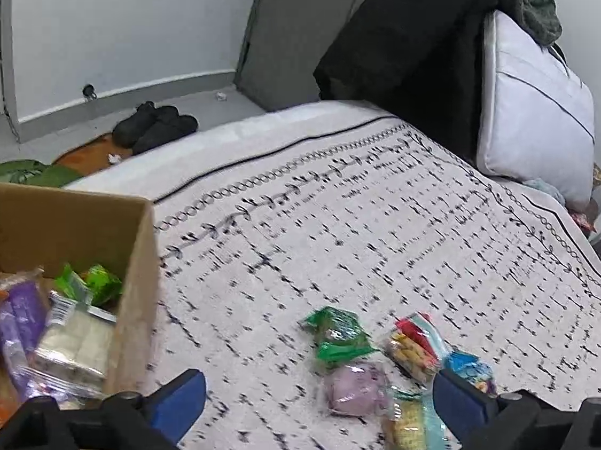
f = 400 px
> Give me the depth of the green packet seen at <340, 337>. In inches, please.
About 11.2 inches
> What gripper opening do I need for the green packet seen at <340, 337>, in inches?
About 1.4 inches
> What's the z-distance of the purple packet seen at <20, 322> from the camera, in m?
About 0.210 metres
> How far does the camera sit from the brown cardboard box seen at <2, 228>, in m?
About 0.225 metres
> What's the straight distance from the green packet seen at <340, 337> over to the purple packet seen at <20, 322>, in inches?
About 9.0 inches
